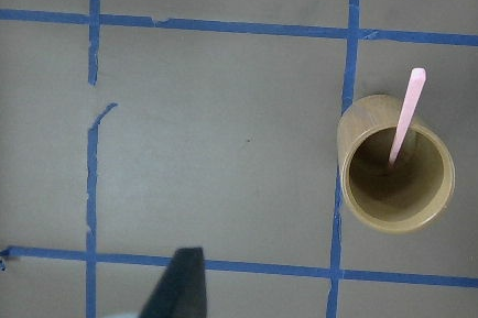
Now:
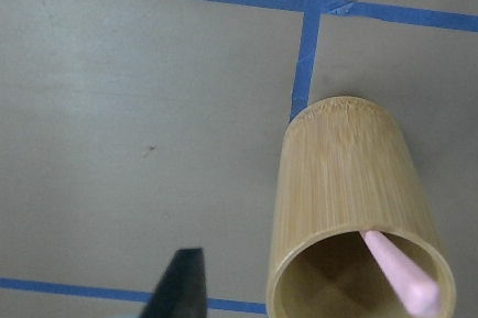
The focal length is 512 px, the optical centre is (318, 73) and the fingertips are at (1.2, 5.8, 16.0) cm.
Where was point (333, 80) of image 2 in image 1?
[368, 84]
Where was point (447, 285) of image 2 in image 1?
[450, 172]
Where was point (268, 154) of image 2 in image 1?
[327, 140]
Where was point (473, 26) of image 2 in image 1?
[456, 41]
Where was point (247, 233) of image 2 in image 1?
[314, 204]
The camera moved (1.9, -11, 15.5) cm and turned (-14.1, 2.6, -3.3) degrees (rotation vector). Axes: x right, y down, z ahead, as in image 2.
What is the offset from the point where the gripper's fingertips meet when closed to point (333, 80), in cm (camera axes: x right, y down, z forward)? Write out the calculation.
Same point in image 1: (368, 84)
Lens distortion: small
Without the rotation = (368, 84) rotated by (14.1, -2.6, 3.3) degrees = (348, -41)
Parallax in y = -41 - 80 = -121 px
Pixels from centre = -41 - 73 = -114 px
Depth = (focal length * move down - pixels from centre * move ahead) / parallax = (512 * (-11) - (-114) * 15.5) / (-121) = (-5632 - (-1767)) / (-121) = -3865 / (-121) = 31.9 cm
Right of the camera = (x - centre x) * depth / focal length = (333 - 318) * 31.9 / 512 = 0.9 cm
Down from the camera = (y - centre y) * depth / focal length = (80 - 73) * 31.9 / 512 = 0.4 cm
Offset = (right, down, depth) - fingertips = (0.9, 0.4, 31.9) - (1.2, 5.8, 16.0) = (-0.3, -5.4, 15.9) cm
Between the fingers? no
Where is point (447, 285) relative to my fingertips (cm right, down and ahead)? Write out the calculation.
Same point in image 1: (450, 172)
Lens distortion: small
Without the rotation = (450, 172) rotated by (14.1, -2.6, 3.3) degrees = (421, 51)
Parallax in y = 51 - 285 = -234 px
Pixels from centre = 51 - 73 = -22 px
Depth = (focal length * move down - pixels from centre * move ahead) / parallax = (512 * (-11) - (-22) * 15.5) / (-234) = (-5632 - (-341)) / (-234) = -5291 / (-234) = 22.6 cm
Right of the camera = (x - centre x) * depth / focal length = (447 - 318) * 22.6 / 512 = 5.7 cm
Down from the camera = (y - centre y) * depth / focal length = (285 - 73) * 22.6 / 512 = 9.4 cm
Offset = (right, down, depth) - fingertips = (5.7, 9.4, 22.6) - (1.2, 5.8, 16.0) = (4.5, 3.6, 6.6) cm
Between the fingers? no
